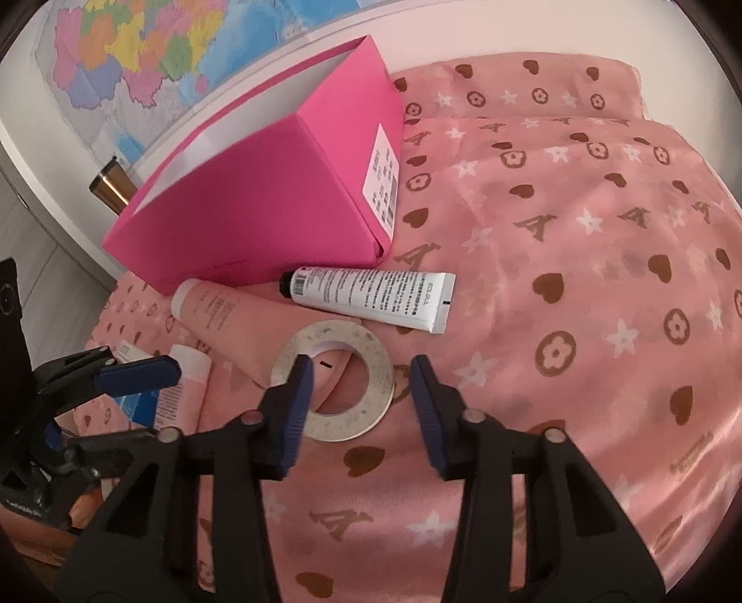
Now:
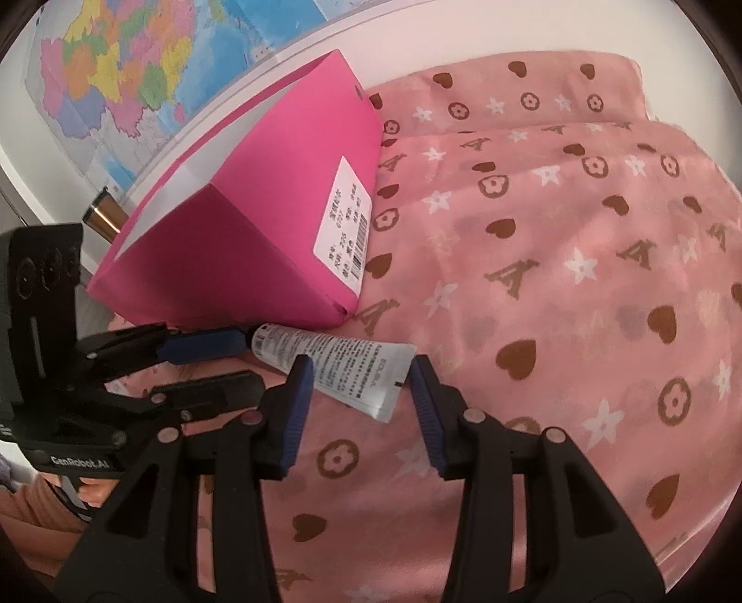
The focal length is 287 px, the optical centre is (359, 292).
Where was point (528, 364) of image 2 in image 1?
[557, 292]
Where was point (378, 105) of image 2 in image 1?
[403, 88]
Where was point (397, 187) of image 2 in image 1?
[425, 157]
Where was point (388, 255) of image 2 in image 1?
[425, 209]
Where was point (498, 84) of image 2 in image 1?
[512, 78]
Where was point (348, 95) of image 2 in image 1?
[378, 76]
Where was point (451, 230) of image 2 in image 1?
[479, 191]
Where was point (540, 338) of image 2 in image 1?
[565, 272]
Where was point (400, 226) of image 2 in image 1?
[433, 186]
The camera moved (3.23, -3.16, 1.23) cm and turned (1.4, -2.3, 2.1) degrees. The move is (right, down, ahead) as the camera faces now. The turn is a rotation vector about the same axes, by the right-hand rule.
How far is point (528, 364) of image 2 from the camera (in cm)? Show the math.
Same point in image 1: (557, 292)
Lens distortion: too large to triangulate
Depth: about 10.1 cm
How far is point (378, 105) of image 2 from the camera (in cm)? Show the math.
Same point in image 1: (403, 88)
Lens distortion: too large to triangulate
Depth: about 25.7 cm
